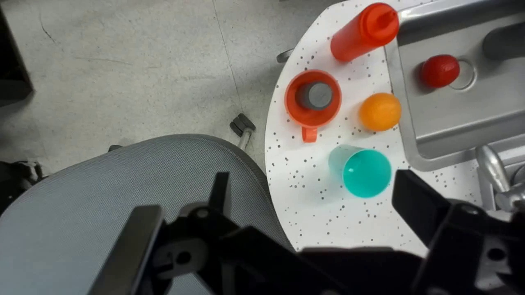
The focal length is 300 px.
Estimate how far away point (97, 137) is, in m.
0.912
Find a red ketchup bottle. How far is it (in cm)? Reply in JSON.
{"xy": [361, 32], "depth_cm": 25.2}
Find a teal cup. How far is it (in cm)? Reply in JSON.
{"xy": [366, 173], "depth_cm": 29.4}
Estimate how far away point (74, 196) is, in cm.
45.2
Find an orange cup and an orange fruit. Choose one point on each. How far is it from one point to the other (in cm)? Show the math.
Orange cup: pixel (311, 118), depth ≈ 30.9 cm
Orange fruit: pixel (380, 112), depth ≈ 31.2 cm
Offset across the image ≈ 7.2 cm
Depth offset = 31.2 - 30.9 = 0.3 cm
Distance = √(offset across the image² + depth offset²) = √(7.2² + 0.3²) = 7.2 cm
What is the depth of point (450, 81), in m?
0.382
